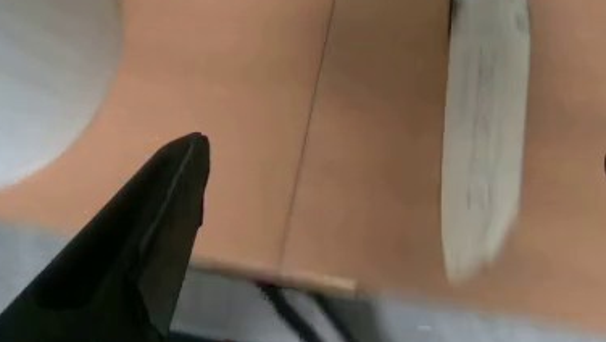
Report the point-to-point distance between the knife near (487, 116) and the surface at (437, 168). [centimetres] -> My estimate is 4.2 centimetres.
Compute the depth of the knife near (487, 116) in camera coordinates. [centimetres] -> Somewhere near 29.5 centimetres.
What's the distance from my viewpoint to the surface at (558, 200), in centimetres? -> Depth: 28.6 centimetres.
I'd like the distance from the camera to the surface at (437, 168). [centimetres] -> I'd say 30.3 centimetres.
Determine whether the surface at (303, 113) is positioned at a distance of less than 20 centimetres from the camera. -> no
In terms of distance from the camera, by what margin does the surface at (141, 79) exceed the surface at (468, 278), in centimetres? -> The surface at (141, 79) sits 6.0 centimetres further back.
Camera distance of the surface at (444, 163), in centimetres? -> Estimated at 29.6 centimetres.
